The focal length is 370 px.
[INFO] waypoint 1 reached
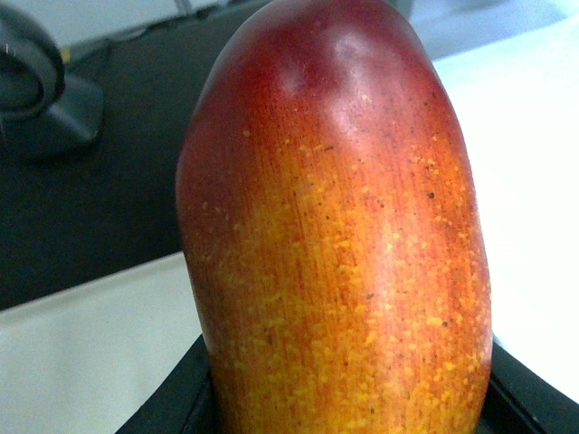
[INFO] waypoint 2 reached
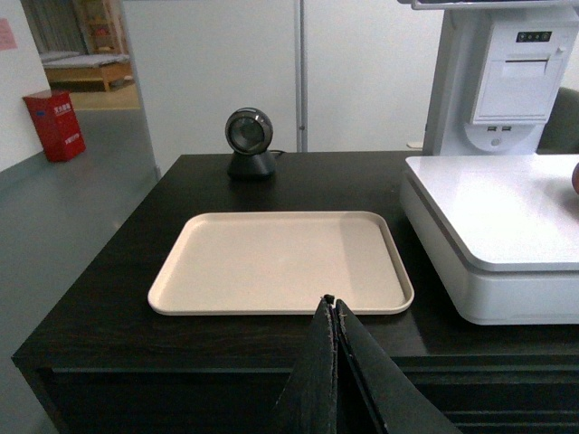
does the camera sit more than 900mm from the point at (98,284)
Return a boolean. false
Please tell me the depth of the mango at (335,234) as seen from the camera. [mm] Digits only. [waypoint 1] 58
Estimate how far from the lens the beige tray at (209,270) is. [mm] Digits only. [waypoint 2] 467
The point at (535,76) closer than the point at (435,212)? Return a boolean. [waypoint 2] false
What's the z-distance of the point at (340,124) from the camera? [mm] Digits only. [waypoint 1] 60
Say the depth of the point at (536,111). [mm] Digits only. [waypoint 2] 570
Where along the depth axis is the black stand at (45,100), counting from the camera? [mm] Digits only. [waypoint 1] 332
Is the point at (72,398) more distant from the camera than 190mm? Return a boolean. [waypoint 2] true
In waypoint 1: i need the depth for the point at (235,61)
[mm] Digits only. 69
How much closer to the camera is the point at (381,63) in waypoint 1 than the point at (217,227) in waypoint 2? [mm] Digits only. 500
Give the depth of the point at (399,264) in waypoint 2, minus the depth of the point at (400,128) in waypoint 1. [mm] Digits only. 385
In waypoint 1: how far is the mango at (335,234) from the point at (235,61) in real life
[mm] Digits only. 39
